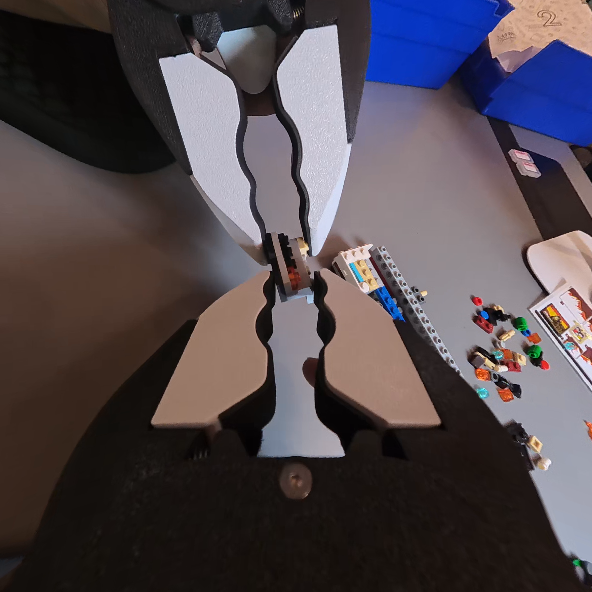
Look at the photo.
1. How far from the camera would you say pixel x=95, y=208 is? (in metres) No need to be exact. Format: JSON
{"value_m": 0.17}
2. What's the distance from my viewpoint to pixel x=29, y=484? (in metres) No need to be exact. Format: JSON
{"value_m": 0.12}
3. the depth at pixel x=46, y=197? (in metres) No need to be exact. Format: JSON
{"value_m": 0.17}
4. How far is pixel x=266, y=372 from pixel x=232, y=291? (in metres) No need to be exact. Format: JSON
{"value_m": 0.04}
